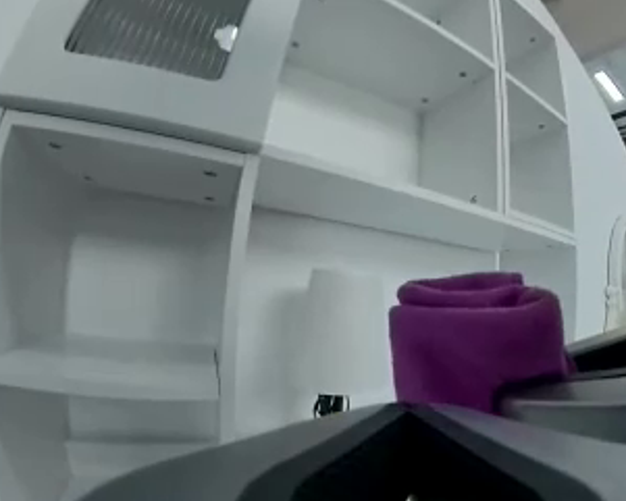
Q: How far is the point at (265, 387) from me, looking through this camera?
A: About 565 mm.
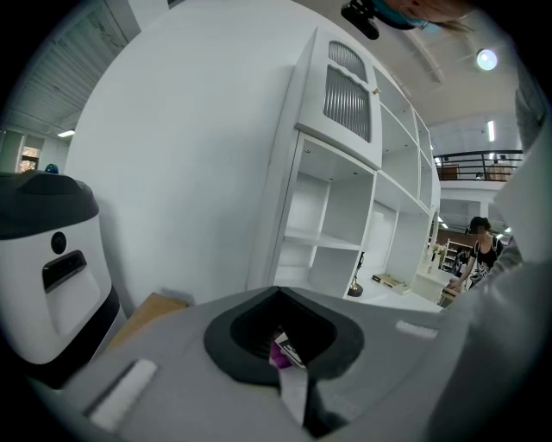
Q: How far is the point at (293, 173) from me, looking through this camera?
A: About 271 mm.
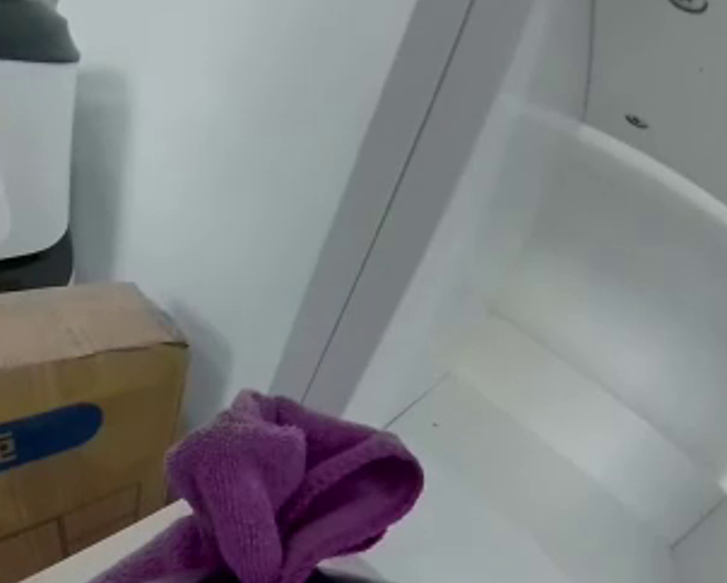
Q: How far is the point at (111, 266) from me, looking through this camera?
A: About 644 mm.
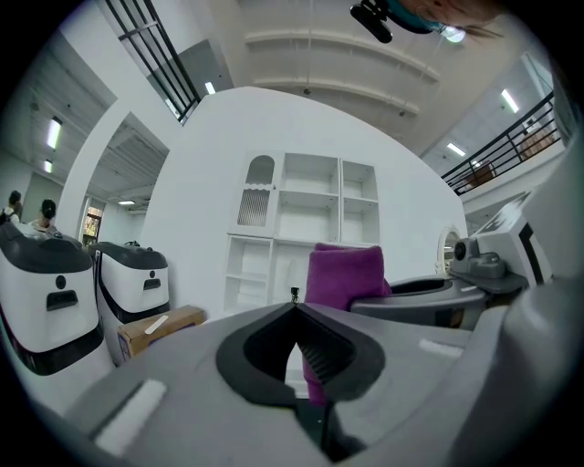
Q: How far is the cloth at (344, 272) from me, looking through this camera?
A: About 111 mm.
